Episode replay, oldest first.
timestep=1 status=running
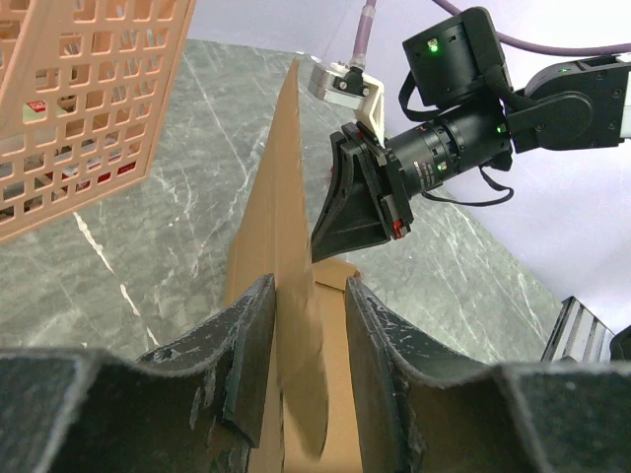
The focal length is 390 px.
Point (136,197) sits 36 centimetres from the camera.
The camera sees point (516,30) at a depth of 63 centimetres.
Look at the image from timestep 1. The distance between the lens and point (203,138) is 47 centimetres.
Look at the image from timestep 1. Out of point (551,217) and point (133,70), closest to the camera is point (133,70).
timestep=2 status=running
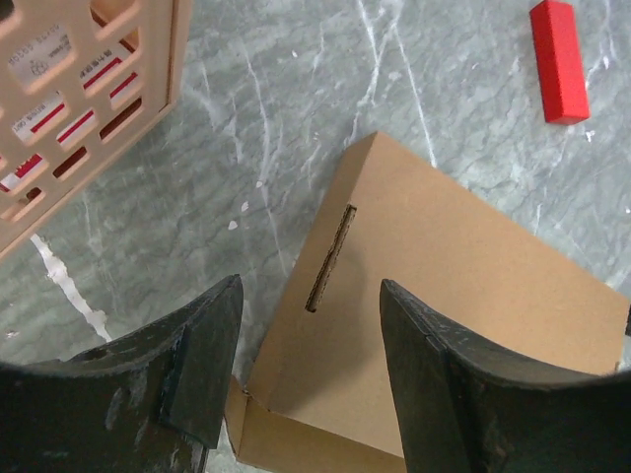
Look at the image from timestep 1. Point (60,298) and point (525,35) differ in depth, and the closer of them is point (60,298).
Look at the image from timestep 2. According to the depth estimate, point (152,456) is 7 centimetres from the camera.
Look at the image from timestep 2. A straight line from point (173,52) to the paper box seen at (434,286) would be 14 centimetres long.
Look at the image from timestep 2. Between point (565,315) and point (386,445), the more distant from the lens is point (565,315).
